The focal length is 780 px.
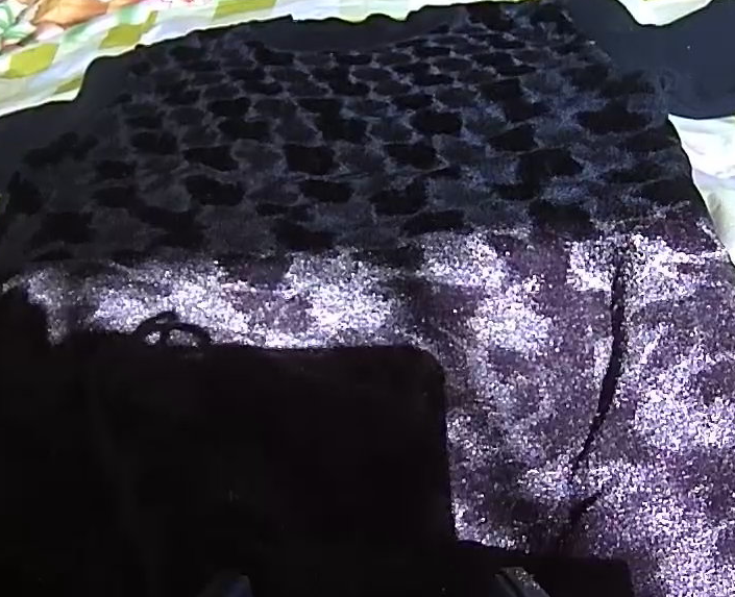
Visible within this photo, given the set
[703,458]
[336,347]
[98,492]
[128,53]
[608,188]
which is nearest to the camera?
[703,458]

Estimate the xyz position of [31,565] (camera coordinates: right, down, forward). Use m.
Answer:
(-0.093, 0.071, 0.190)

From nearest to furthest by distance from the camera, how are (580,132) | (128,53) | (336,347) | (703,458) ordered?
1. (703,458)
2. (336,347)
3. (580,132)
4. (128,53)

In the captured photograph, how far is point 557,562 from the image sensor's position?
0.171 m

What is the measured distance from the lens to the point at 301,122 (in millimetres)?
402

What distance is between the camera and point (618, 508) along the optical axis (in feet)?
0.570

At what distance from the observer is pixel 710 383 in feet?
0.612

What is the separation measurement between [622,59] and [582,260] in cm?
19.3

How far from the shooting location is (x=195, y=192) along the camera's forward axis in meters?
0.363

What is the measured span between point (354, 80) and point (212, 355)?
27.1 centimetres

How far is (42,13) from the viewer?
2.526 feet

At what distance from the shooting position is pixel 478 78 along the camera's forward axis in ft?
1.379

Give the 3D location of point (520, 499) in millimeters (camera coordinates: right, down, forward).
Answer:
(39, 51, 191)

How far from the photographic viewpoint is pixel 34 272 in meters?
0.282

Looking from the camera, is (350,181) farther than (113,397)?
Yes

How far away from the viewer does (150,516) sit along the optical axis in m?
0.192

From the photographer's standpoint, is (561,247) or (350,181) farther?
(350,181)

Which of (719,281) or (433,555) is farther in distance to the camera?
(719,281)

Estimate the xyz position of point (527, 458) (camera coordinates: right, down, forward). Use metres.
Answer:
(0.042, 0.042, 0.200)

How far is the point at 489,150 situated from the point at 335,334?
154mm

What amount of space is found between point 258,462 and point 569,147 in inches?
7.83

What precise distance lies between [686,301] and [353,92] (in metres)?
0.280

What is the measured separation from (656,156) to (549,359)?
0.119 m
